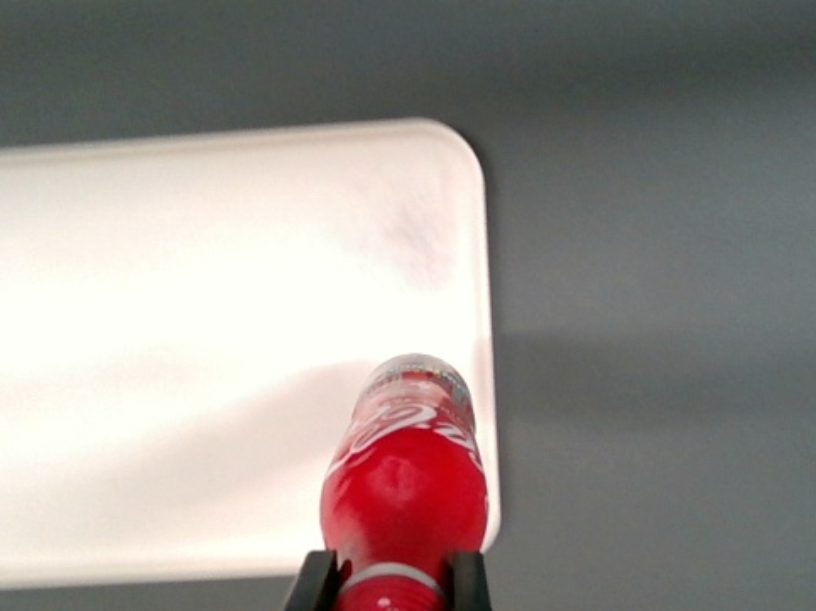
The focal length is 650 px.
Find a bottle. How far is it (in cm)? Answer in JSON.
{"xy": [406, 483], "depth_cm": 16.5}
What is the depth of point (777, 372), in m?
0.390
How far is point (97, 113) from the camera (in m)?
0.354
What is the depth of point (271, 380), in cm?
39.0
